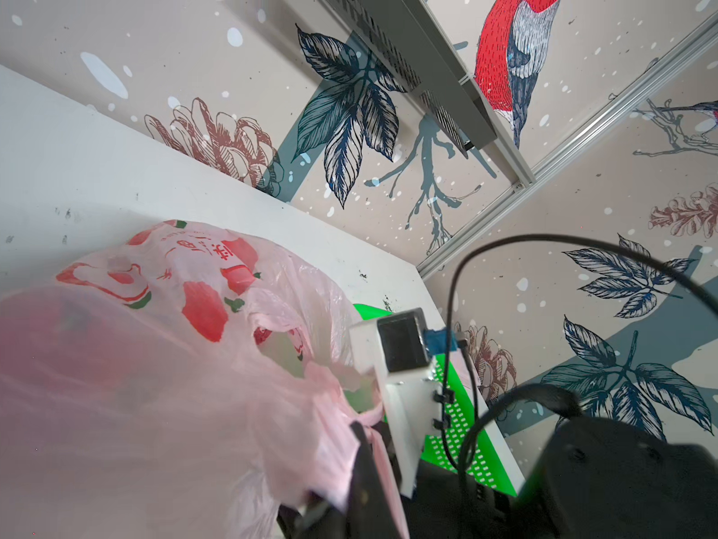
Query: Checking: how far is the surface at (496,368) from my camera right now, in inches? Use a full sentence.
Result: The surface at (496,368) has a depth from the camera of 34.2 in.
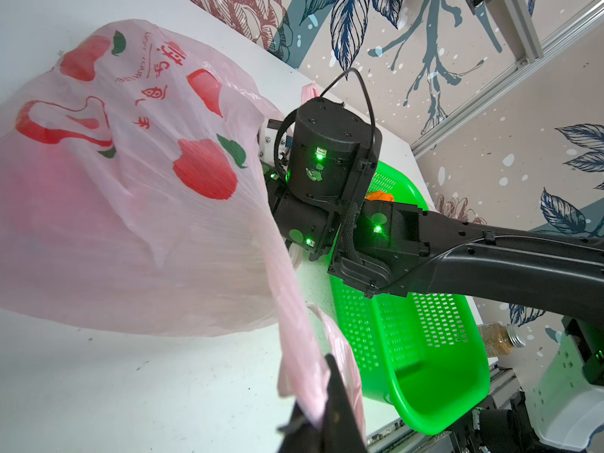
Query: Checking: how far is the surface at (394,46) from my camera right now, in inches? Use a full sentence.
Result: The surface at (394,46) has a depth from the camera of 25.6 in.
